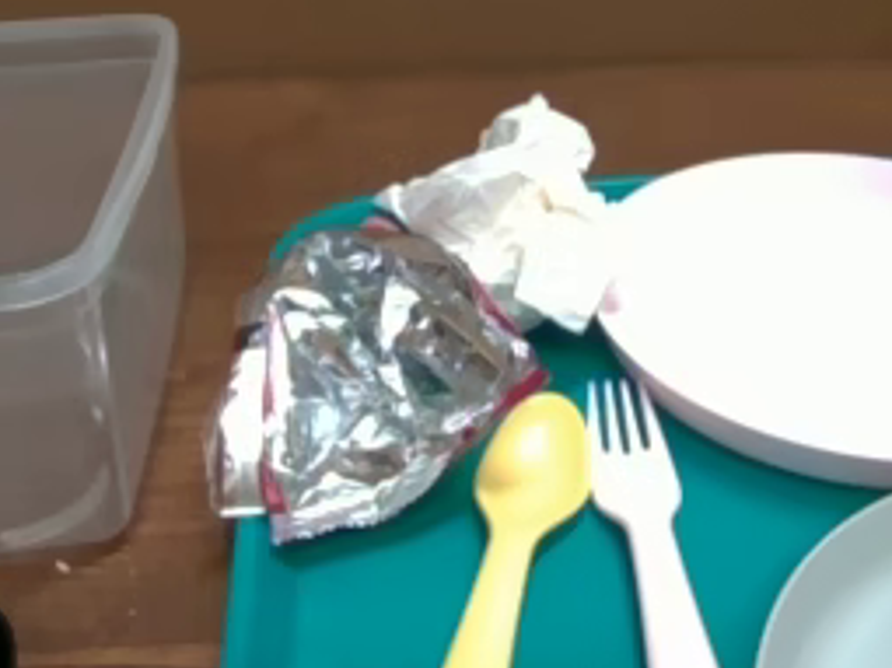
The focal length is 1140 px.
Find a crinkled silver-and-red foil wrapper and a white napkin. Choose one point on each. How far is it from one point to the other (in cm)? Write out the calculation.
Crinkled silver-and-red foil wrapper: at (383, 361), depth: about 32.2 cm
White napkin: at (508, 204), depth: about 37.8 cm
Gap in the image plane: about 5.9 cm
Depth gap = 37.8 - 32.2 = 5.6 cm
Distance = sqrt(gap in the image plane^2 + depth gap^2) = sqrt(5.9^2 + 5.6^2) = 8.1 cm
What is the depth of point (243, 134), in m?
0.558
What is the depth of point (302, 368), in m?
0.327
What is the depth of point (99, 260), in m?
0.276
